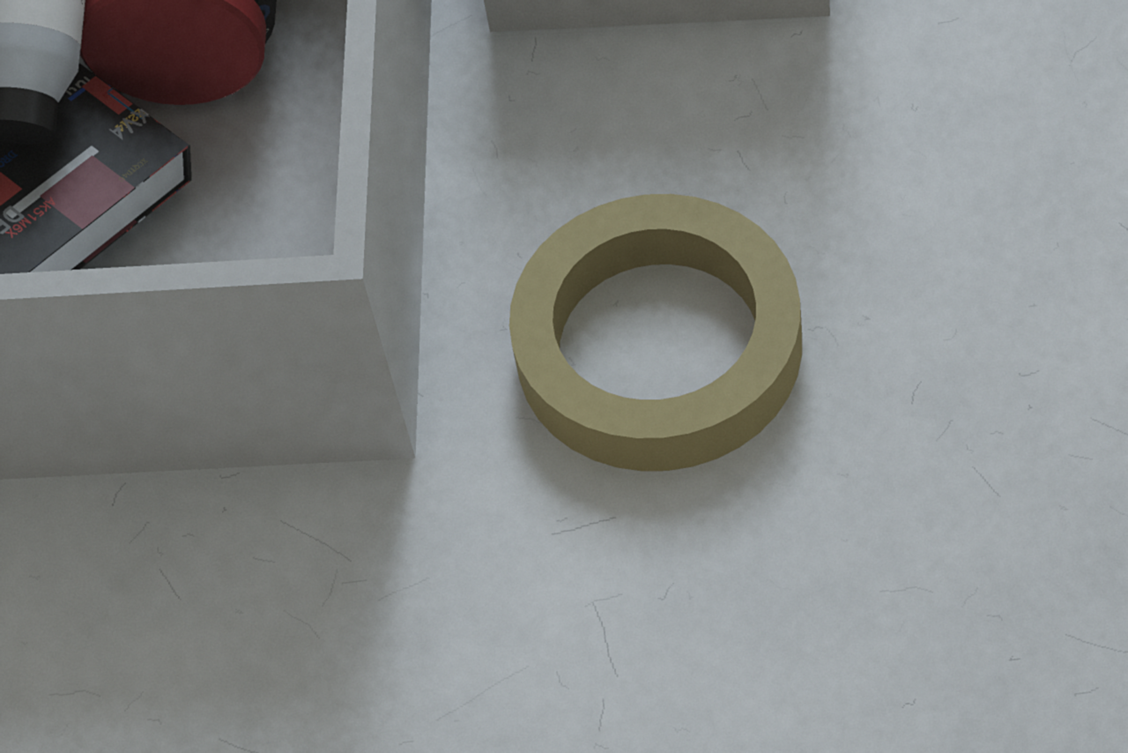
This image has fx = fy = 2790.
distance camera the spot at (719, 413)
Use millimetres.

1011 millimetres

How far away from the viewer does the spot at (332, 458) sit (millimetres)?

1044 millimetres

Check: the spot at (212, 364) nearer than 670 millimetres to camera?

no

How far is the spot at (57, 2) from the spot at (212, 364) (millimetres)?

172 millimetres

